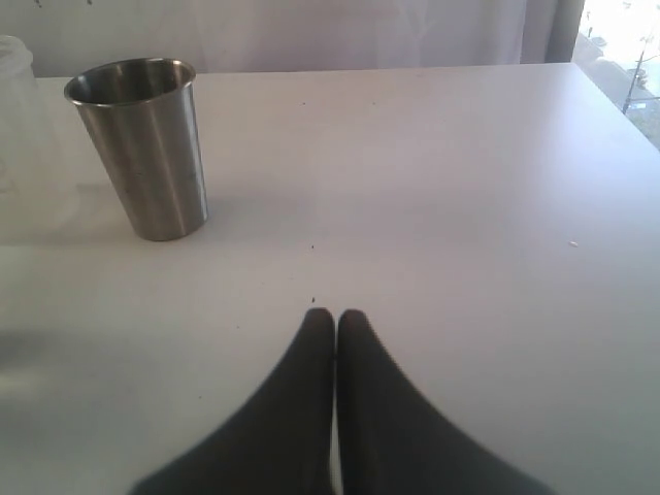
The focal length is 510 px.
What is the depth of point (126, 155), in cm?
35.9
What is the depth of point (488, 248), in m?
0.39
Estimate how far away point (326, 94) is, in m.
0.67
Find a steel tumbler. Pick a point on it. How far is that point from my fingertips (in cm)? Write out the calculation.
Where the fingertips would meet: pixel (335, 367), depth ≈ 12.0 cm
Steel tumbler: pixel (136, 107), depth ≈ 33.8 cm
Ahead = object depth − fingertip depth = 33.8 − 12.0 = 21.8 cm
Right of the fingertips ≈ -12.8 cm
Down from the fingertips ≈ -11.1 cm
Straight-line distance = √(ahead² + right² + down²) = √(21.8² + (-12.8)² + (-11.1)²) = 27.6 cm
